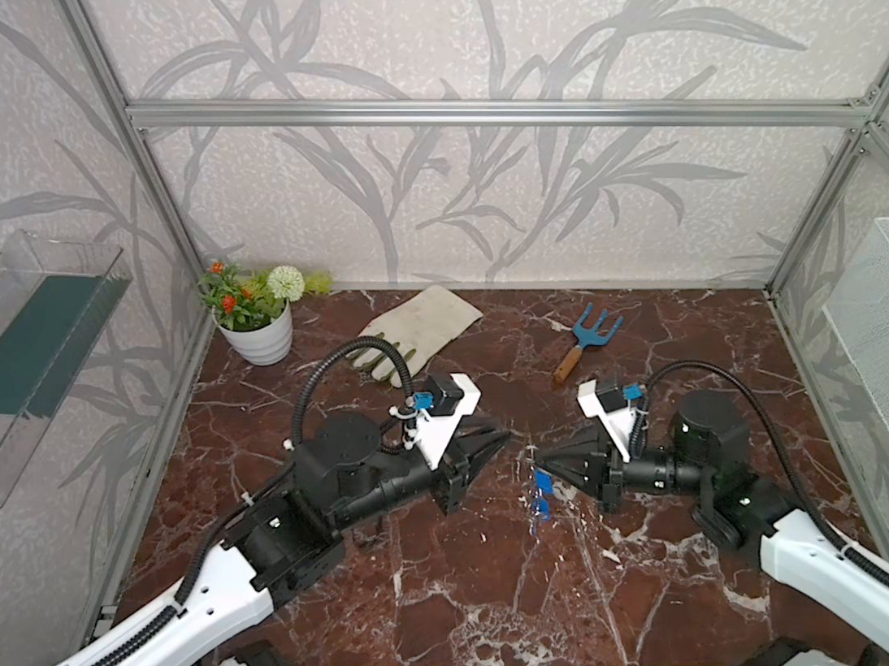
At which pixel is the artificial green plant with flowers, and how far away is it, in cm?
(249, 297), 99.7 cm
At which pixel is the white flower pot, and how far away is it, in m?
(267, 344), 1.059 m
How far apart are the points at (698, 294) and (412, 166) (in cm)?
63.7
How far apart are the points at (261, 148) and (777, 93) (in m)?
0.868
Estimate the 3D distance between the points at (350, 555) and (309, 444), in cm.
44.4
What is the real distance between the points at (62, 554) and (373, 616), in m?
0.449
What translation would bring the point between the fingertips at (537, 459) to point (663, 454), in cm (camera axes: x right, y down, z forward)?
13.3, -1.6, -5.3
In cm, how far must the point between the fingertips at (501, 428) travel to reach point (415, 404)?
15.1
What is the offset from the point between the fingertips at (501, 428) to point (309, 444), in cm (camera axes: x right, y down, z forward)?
-17.2, -0.9, -15.3
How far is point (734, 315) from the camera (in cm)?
120.5
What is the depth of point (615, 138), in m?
1.039
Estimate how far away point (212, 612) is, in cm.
47.0
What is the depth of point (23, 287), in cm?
77.2
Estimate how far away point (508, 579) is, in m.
0.867
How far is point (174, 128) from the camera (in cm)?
100.6
